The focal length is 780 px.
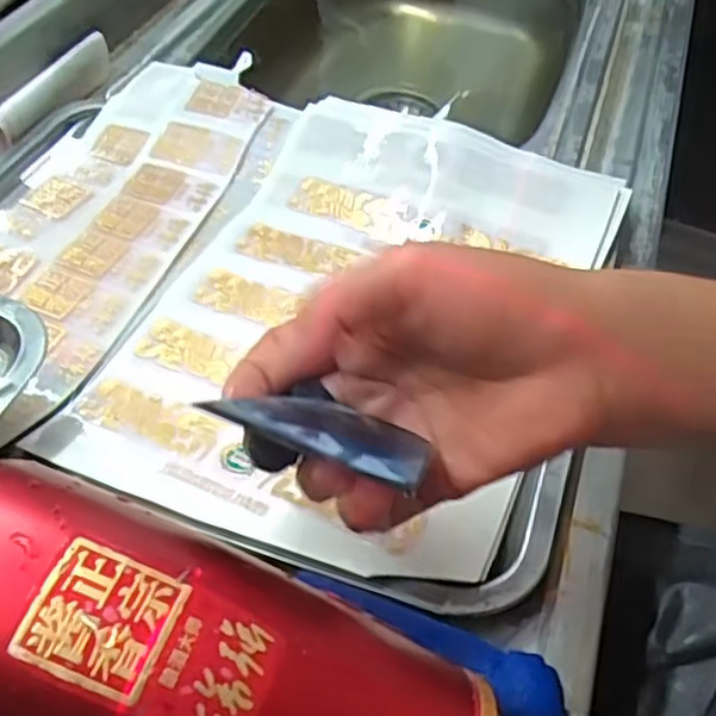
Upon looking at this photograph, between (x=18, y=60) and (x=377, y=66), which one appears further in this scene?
(x=377, y=66)

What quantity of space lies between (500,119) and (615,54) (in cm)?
28.1

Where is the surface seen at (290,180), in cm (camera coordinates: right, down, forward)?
(-4.4, -11.4, 50.3)

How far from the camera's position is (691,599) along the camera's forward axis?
38.4 cm

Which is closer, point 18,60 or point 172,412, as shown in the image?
point 172,412

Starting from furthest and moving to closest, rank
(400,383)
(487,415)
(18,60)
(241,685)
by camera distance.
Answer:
(18,60), (400,383), (487,415), (241,685)

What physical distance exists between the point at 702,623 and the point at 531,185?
0.263m

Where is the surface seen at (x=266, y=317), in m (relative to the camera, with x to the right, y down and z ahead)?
(-0.050, -0.022, 0.421)

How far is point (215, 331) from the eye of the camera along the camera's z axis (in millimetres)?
412

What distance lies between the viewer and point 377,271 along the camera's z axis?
23.8 centimetres

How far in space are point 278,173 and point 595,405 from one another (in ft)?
1.056

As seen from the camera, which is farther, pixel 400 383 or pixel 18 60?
pixel 18 60

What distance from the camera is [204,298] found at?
0.427 metres

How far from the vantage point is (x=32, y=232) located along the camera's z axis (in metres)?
0.461

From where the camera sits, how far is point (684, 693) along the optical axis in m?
0.335

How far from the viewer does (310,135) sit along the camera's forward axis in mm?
518

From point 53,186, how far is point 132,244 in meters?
0.075

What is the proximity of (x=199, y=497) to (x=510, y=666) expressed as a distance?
144 millimetres

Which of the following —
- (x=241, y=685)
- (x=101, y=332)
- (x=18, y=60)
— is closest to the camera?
(x=241, y=685)

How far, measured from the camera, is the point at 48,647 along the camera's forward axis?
0.580ft

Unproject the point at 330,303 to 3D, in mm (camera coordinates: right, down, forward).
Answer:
(-9, -17, 243)

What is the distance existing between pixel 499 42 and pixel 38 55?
436mm

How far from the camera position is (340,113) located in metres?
0.517
